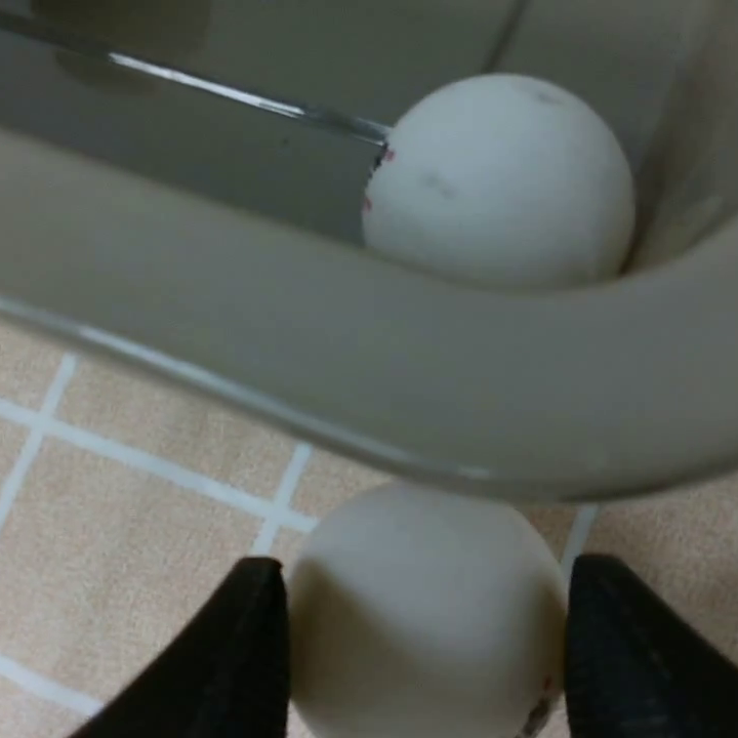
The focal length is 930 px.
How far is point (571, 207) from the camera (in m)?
0.117
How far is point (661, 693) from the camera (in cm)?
8.3
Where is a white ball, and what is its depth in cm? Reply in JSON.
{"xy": [499, 191], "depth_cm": 11.6}
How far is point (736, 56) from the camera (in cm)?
16.1
